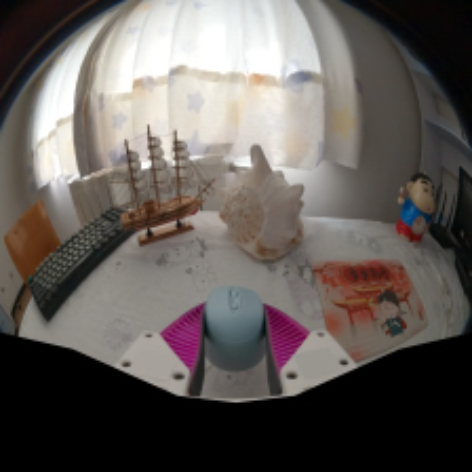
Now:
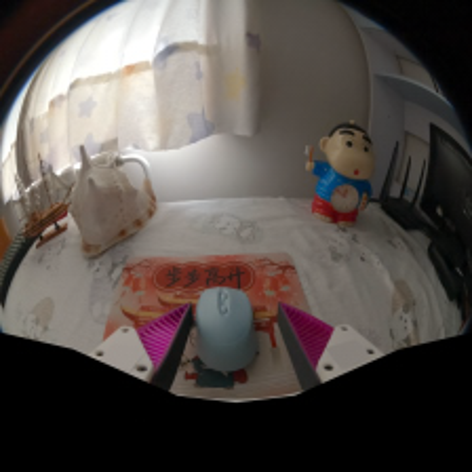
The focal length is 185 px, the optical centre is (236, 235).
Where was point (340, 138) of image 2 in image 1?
[420, 185]
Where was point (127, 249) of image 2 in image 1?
[303, 254]
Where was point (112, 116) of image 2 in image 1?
[223, 120]
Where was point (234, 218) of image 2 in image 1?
[362, 234]
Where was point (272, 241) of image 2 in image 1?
[389, 252]
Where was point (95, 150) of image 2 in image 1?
[200, 150]
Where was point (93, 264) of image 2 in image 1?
[275, 268]
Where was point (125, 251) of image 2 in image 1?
[303, 256]
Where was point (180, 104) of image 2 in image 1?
[315, 131]
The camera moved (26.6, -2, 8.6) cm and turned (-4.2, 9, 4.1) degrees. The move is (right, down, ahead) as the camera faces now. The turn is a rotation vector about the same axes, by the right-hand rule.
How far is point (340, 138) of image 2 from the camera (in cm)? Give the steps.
In image 1: (420, 185)
Lens distortion: too large to triangulate
Estimated depth ≈ 26.0 cm
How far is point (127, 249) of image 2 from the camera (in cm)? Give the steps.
In image 1: (303, 254)
Lens distortion: too large to triangulate
Estimated depth ≈ 27.8 cm
